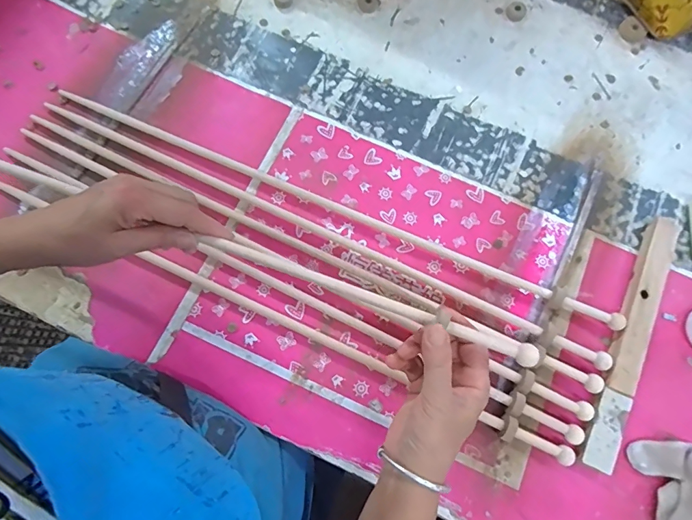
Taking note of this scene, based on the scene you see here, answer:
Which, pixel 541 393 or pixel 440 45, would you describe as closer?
pixel 541 393

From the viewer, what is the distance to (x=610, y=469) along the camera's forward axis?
16.19 inches

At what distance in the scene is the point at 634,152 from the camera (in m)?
0.516

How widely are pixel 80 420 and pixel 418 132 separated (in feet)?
1.472

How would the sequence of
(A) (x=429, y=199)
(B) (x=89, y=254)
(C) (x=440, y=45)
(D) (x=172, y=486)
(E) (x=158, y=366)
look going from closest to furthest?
1. (D) (x=172, y=486)
2. (B) (x=89, y=254)
3. (E) (x=158, y=366)
4. (A) (x=429, y=199)
5. (C) (x=440, y=45)

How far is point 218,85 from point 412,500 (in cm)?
50.1

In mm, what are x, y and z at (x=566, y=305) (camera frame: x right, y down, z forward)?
(247, 51, 461)

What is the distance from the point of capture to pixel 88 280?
0.453 m

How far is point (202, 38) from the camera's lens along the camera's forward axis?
0.532 m

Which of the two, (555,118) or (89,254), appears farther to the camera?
(555,118)

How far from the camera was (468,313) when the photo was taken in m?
0.460

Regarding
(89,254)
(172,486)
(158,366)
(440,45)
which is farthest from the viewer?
(440,45)

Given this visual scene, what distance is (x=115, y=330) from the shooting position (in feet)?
1.442

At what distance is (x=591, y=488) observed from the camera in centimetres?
41.9

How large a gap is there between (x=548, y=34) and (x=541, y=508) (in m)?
0.576

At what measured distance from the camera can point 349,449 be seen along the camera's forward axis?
1.381ft

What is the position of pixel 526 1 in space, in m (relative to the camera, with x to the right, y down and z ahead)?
(0.249, -0.355, 0.567)

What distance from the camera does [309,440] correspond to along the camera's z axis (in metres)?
0.423

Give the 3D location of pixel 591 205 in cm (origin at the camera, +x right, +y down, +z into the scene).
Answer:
(29.7, -6.6, 49.8)

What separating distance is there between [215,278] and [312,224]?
125mm

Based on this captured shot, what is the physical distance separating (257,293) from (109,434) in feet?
0.747

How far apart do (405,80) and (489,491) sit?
48.5cm

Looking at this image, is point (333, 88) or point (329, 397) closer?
point (329, 397)
